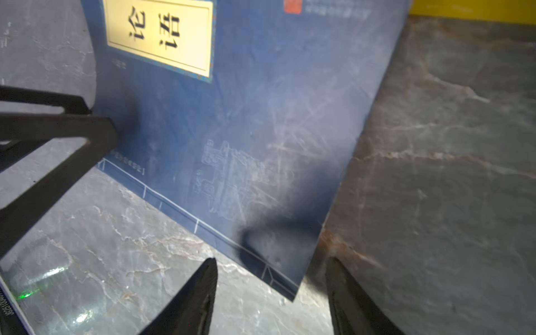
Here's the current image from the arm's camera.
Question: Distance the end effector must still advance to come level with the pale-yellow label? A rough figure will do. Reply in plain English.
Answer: 6 centimeters or so.

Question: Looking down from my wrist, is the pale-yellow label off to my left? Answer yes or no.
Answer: Yes

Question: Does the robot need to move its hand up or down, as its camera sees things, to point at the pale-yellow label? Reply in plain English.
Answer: I'd say up.

